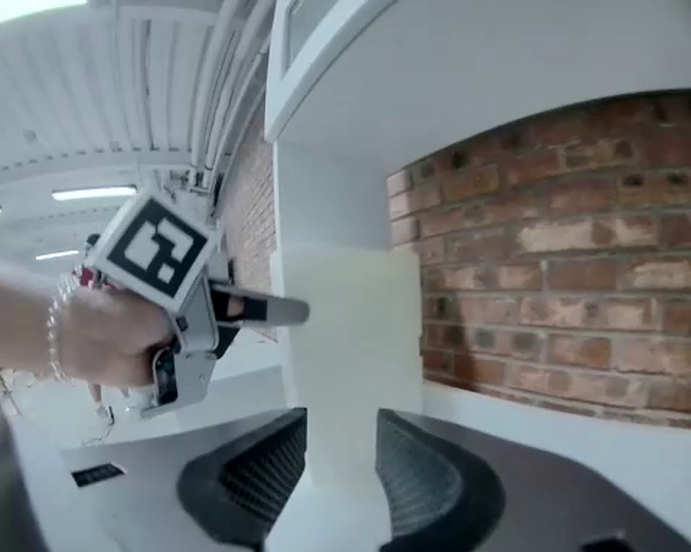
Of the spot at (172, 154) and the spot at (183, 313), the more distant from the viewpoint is the spot at (172, 154).
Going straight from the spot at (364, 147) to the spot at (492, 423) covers 0.494 m.
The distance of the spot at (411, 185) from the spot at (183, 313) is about 0.492 m.
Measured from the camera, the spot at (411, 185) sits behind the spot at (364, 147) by 0.125 m.
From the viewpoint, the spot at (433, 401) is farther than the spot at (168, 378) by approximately 0.224 m.
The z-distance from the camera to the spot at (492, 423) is 0.261 m.
